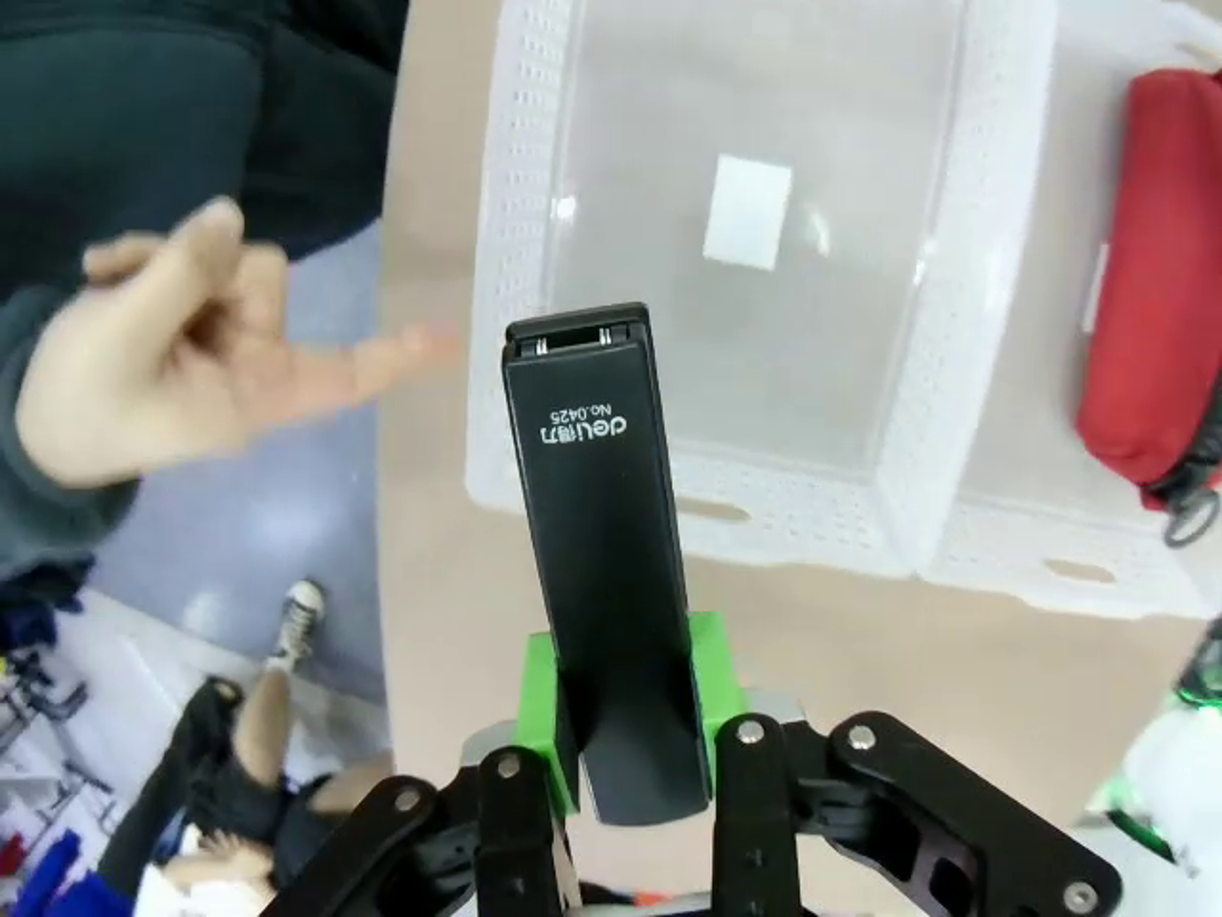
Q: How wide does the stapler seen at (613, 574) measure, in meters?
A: 0.027 meters
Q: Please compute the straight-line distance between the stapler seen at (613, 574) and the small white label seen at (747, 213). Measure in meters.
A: 0.241 meters
